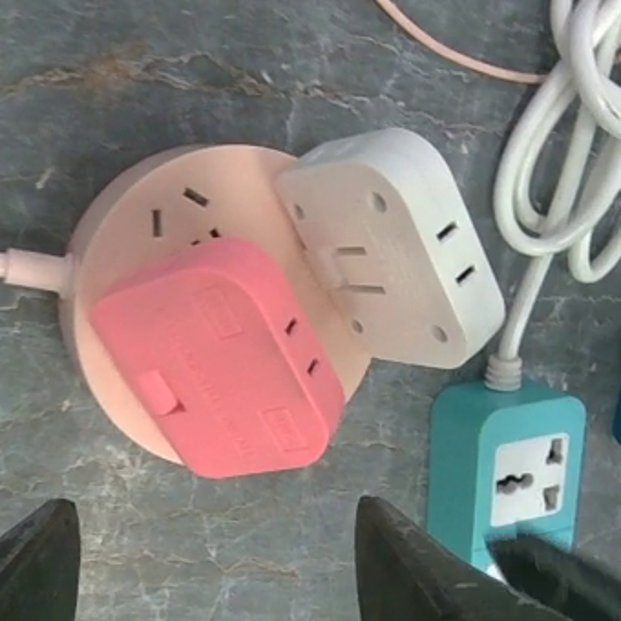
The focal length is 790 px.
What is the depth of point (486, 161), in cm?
28.7
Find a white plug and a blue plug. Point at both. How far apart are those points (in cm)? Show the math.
White plug: pixel (369, 189), depth: about 19.3 cm
Blue plug: pixel (505, 453), depth: about 29.0 cm
Gap in the image plane: about 9.7 cm
Depth gap = 29.0 - 19.3 = 9.7 cm
Total distance = sqrt(gap in the image plane^2 + depth gap^2) = sqrt(9.7^2 + 9.7^2) = 13.7 cm
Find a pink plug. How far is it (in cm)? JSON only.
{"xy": [203, 329], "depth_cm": 20.1}
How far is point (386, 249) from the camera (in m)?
0.202
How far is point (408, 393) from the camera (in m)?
0.305
